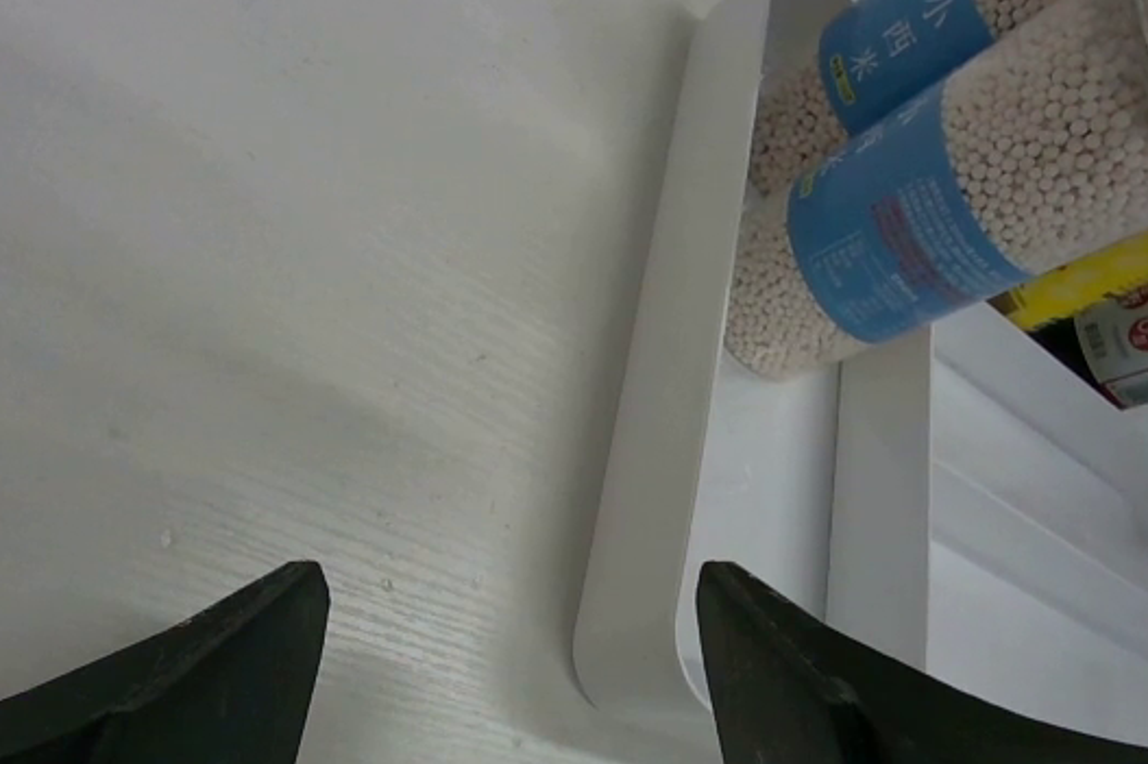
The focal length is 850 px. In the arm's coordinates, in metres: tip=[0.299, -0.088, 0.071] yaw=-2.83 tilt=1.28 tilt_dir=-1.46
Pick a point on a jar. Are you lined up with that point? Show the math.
Jar: pixel (1096, 125)
Where the gripper would land, going straight down: (372, 630)
Error right in the picture ≈ 0.107 m
Error up in the picture ≈ 0.101 m
Picture right, in the arm's axes = (cos(yaw), sin(yaw)) = (cos(-2.83), sin(-2.83)) = (-0.952, -0.307)
Picture up, in the arm's axes = (-sin(yaw), cos(yaw)) = (0.307, -0.952)
Move = error right * picture right + error up * picture up = 0.107 * (-0.952, -0.307) + 0.101 * (0.307, -0.952) = (-0.071, -0.129) m
New position = tip + move = (0.299, -0.088) + (-0.071, -0.129) = (0.228, -0.217) m
Distance to move = sqrt((-0.071)^2 + (-0.129)^2) = 0.147 m
Lined up (within 0.02 m)? 0.147 >= 0.02, so no
